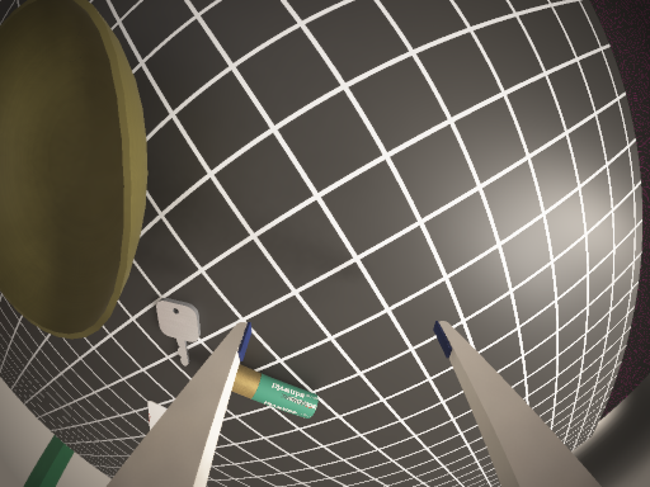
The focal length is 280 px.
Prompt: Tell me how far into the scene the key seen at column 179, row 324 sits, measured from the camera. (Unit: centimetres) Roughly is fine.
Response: 15 cm

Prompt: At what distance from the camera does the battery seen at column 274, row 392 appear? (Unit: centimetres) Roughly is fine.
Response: 15 cm

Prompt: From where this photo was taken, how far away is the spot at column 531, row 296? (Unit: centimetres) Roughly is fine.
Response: 15 cm

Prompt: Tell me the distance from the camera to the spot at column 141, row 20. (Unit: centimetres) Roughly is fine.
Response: 9 cm

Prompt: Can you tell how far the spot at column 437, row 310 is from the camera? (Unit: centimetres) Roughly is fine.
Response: 15 cm

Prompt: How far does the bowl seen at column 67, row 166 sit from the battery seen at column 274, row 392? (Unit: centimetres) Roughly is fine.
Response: 18 cm

